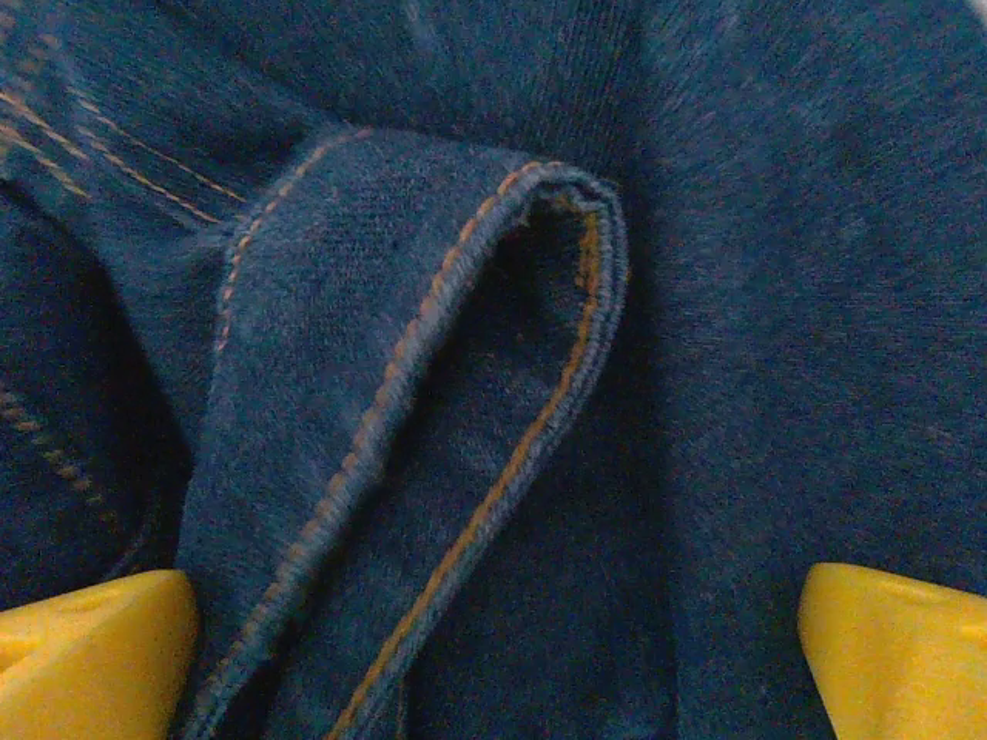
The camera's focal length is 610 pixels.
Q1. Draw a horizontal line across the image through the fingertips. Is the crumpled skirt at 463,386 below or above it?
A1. The crumpled skirt at 463,386 appears above the fingertips in the image.

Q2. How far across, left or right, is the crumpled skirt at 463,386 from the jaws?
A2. That's 0.005m to the left.

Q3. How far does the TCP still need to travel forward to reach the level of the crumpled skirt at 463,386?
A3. Approximately 0.008m.

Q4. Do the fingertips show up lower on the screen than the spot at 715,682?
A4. No.

